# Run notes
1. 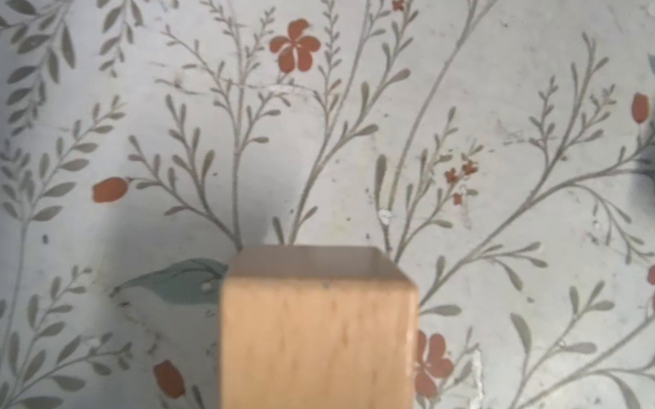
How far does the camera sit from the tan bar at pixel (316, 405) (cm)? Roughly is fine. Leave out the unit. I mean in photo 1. 7
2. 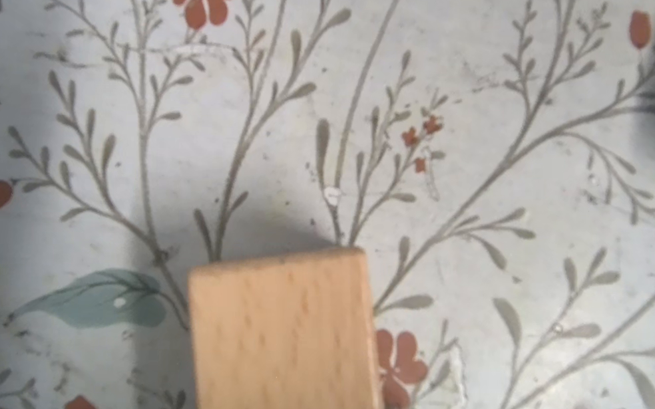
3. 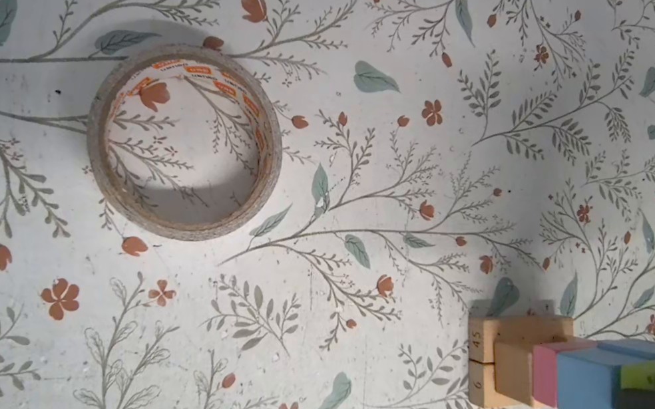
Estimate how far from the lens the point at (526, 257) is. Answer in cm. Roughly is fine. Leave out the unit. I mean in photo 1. 13
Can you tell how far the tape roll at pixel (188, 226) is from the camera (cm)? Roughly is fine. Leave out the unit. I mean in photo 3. 21
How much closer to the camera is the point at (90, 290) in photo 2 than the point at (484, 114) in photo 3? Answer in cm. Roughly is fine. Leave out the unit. 22
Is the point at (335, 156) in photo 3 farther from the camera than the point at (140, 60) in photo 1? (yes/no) yes
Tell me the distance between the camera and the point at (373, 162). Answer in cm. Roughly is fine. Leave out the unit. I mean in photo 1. 13
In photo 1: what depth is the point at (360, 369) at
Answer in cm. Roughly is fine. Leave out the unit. 7
